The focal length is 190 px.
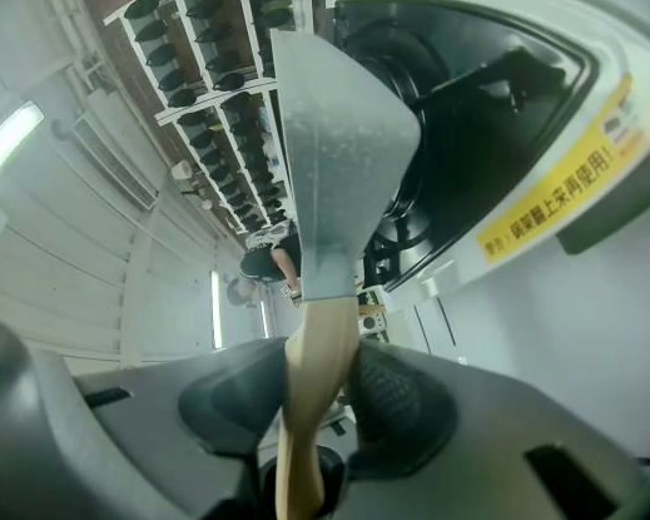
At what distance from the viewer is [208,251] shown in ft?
11.247

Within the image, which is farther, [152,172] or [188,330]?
[188,330]

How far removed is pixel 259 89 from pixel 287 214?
1.801 m

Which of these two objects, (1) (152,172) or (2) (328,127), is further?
(1) (152,172)

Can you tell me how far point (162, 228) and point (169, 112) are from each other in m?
1.691

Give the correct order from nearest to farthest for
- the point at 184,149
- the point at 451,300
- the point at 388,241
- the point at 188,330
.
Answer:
the point at 388,241, the point at 451,300, the point at 184,149, the point at 188,330

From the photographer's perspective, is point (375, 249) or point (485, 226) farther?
point (375, 249)

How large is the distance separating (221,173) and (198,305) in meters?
2.168

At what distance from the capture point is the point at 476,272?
0.077 metres

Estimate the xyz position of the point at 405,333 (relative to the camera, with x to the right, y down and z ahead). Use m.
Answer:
(1.006, 0.935, 2.223)

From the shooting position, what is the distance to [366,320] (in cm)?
288.8

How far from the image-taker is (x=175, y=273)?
231.8 cm

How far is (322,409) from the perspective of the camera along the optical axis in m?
0.087

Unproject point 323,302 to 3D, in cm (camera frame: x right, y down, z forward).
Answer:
(-0.1, 2.0, 9.0)

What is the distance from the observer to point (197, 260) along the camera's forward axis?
9.764 ft

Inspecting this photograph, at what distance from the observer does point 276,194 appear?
237.8cm

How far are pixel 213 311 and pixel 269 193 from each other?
6.329 feet

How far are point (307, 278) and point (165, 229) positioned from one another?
3.149 metres

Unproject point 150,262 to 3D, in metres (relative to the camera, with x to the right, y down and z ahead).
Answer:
(-2.170, 0.065, 1.845)

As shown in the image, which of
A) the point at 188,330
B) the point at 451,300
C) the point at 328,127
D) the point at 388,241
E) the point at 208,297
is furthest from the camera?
the point at 208,297

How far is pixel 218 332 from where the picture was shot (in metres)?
2.486

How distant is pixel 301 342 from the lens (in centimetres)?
8.8

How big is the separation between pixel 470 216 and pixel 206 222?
13.455ft
